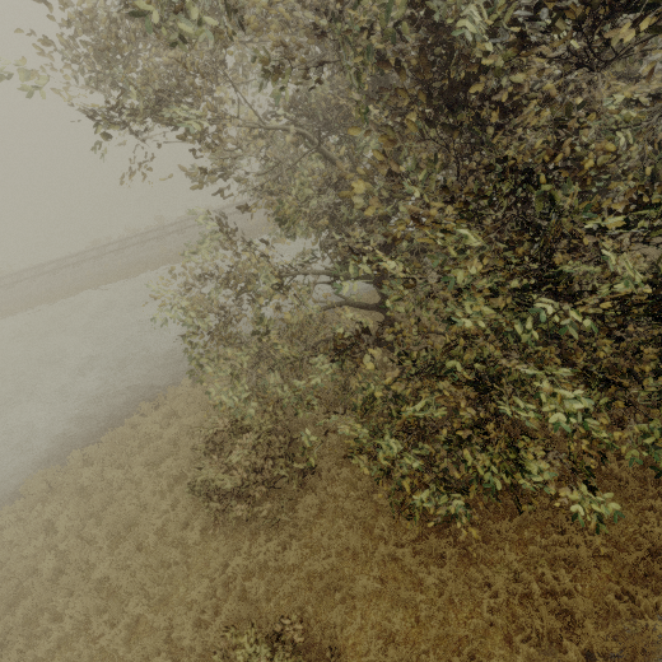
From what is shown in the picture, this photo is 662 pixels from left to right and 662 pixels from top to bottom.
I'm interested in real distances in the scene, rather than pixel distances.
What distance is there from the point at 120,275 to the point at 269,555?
838 inches

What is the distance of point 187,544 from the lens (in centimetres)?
1091

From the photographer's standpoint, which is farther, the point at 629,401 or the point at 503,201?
the point at 629,401

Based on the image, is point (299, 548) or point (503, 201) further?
point (299, 548)

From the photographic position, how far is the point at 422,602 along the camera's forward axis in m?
9.21

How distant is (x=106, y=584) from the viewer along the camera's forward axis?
10.6m

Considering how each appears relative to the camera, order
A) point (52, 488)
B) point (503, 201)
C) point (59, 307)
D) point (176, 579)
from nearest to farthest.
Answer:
point (503, 201), point (176, 579), point (52, 488), point (59, 307)

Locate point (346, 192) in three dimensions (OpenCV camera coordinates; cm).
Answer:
(27, -235, 683)

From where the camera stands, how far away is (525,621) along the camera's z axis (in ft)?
28.1

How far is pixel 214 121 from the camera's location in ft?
23.0

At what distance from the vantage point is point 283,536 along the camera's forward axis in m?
10.6

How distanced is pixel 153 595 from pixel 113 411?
26.2ft

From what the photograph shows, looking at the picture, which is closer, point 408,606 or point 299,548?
point 408,606

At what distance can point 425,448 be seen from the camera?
892 cm

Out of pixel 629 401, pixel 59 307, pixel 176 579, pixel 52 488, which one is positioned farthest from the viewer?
pixel 59 307

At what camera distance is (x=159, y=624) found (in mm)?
9927

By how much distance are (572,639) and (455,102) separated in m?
9.96

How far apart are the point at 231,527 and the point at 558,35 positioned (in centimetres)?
1214

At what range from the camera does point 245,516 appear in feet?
32.8

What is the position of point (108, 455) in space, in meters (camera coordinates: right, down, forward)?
(-7.82, 4.34, 14.50)

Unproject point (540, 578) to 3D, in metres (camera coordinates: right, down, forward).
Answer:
(4.56, 5.38, 9.02)

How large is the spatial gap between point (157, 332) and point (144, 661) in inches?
537

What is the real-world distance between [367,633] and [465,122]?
32.8 ft
